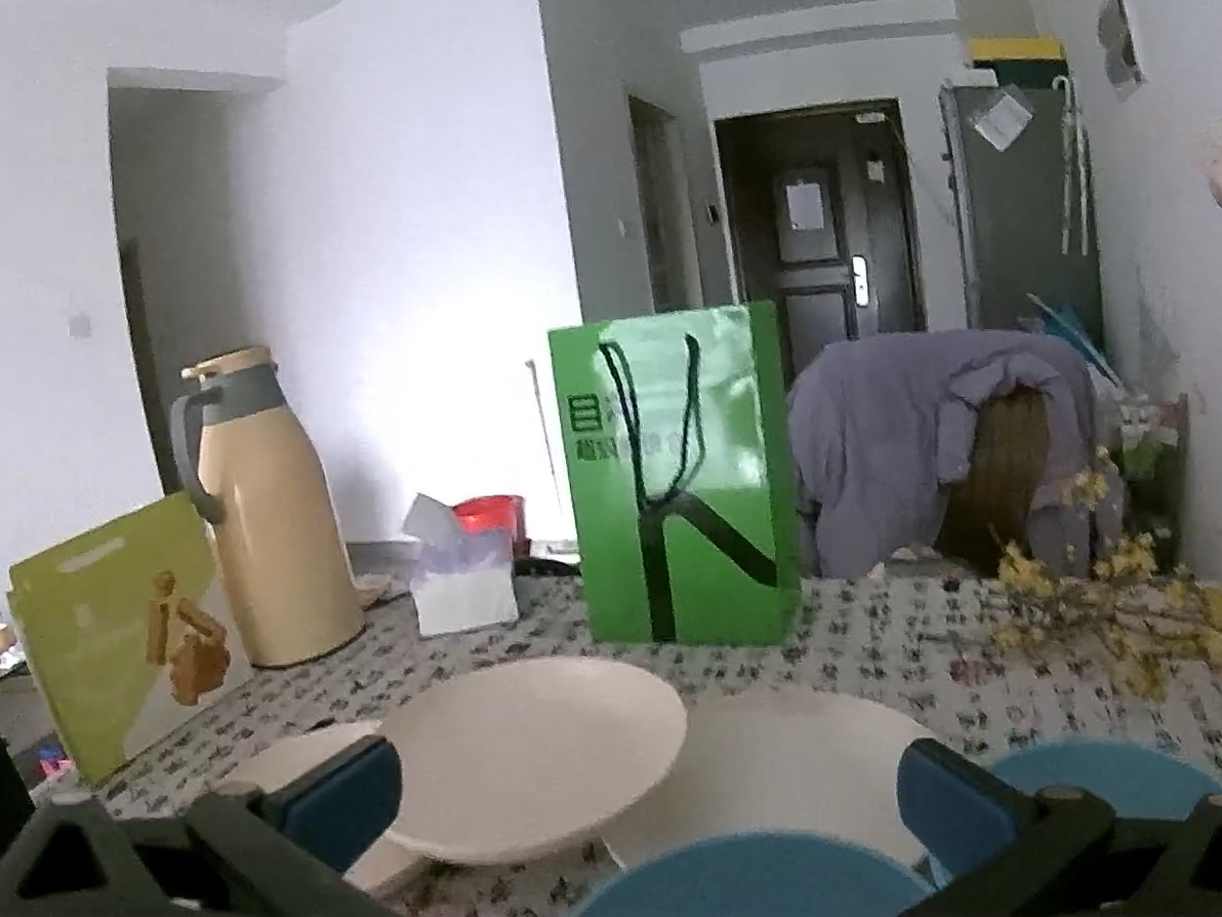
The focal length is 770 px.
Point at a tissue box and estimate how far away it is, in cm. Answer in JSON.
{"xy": [464, 575], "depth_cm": 73.7}
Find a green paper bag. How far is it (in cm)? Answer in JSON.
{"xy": [669, 404], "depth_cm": 60.0}
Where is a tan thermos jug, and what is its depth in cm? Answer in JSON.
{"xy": [259, 492], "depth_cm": 67.9}
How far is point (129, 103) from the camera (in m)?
3.179
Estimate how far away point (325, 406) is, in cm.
350.5
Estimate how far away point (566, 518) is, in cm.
326.8
